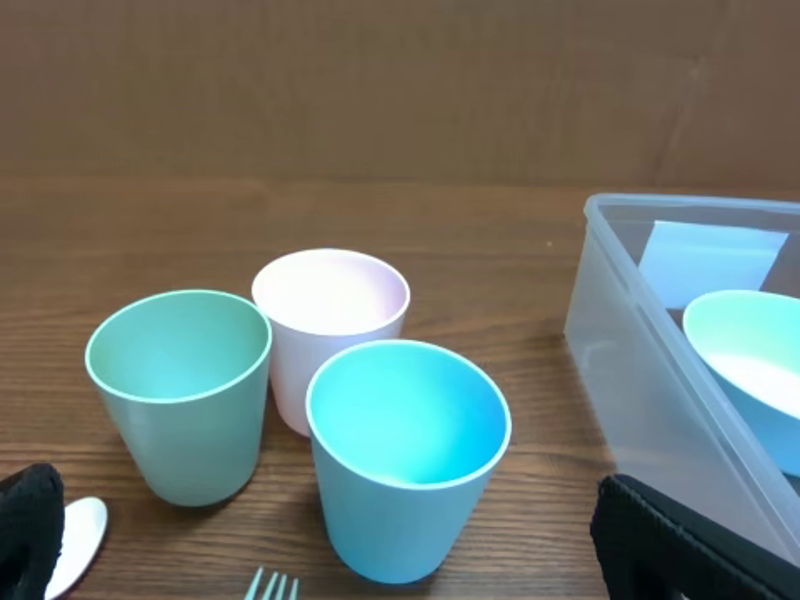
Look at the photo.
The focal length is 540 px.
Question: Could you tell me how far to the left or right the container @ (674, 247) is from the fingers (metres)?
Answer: 0.212 m right

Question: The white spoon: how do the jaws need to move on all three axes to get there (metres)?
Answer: 0.114 m left, 0.126 m down, 0.109 m forward

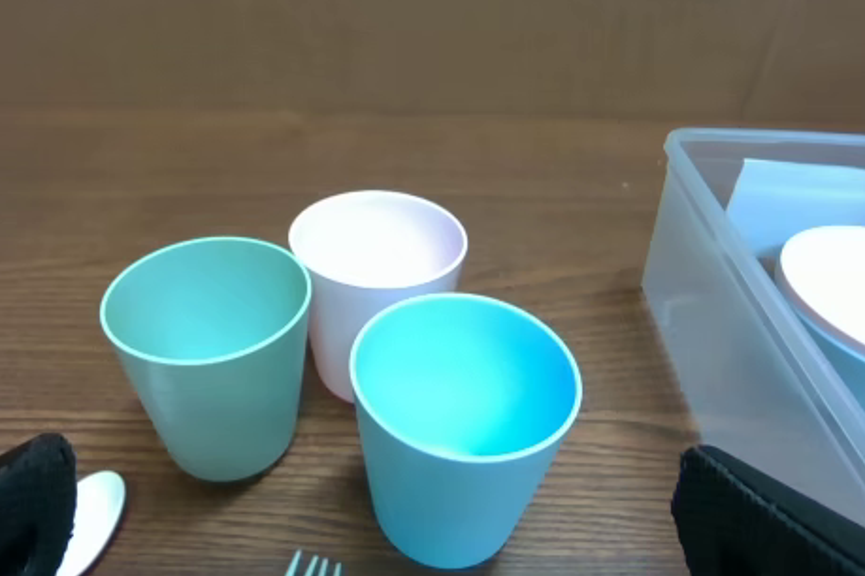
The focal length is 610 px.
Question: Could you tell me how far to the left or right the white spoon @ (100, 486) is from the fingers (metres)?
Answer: 0.115 m left

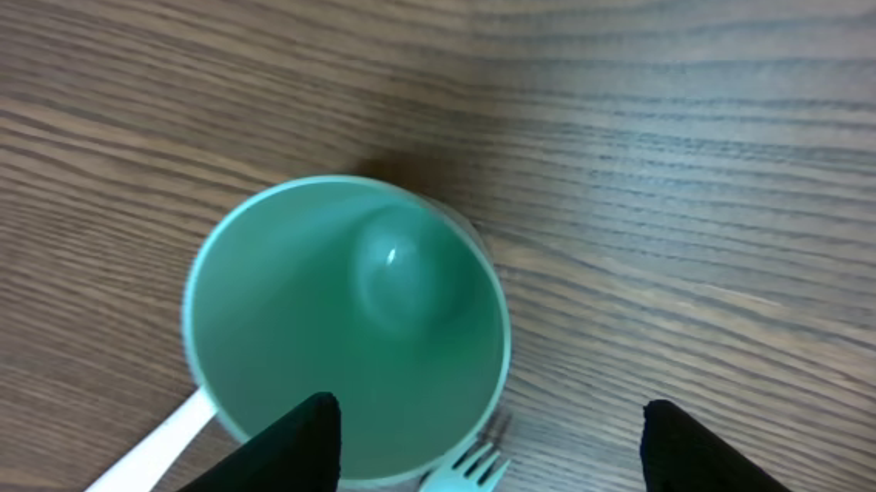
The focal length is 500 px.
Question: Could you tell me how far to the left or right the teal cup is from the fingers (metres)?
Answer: 0.054 m left

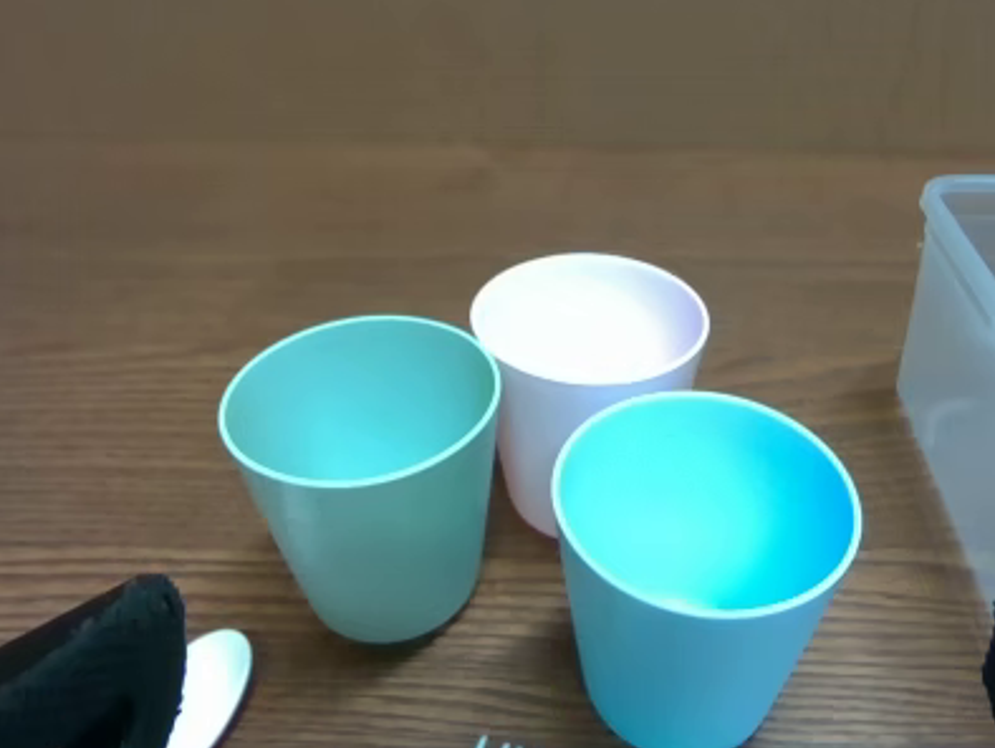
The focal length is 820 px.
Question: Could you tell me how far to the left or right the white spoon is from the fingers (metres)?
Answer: 0.114 m left

